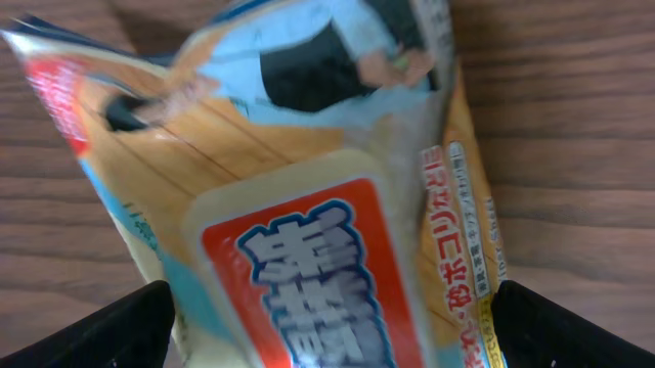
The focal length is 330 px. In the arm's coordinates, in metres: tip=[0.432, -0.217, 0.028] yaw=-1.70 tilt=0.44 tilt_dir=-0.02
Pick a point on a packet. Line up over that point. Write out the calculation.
Packet: at (276, 148)
Going straight down, the gripper lands at: (326, 302)
Gap right in the image ≈ -0.012 m
Gap up in the image ≈ 0.043 m
Image right, in the arm's axes = (cos(yaw), sin(yaw)) = (cos(-1.70), sin(-1.70)) = (-0.129, -0.992)
Image up, in the arm's axes = (-sin(yaw), cos(yaw)) = (0.992, -0.129)
Move = gap right * image right + gap up * image up = -0.012 * (-0.129, -0.992) + 0.043 * (0.992, -0.129) = (0.044, 0.006) m
New position = tip + move = (0.432, -0.217) + (0.044, 0.006) = (0.476, -0.211) m
Length of the move = sqrt(0.044^2 + 0.006^2) = 0.044 m
Lined up to begin with (within 0.02 m)? 0.044 >= 0.02, so no
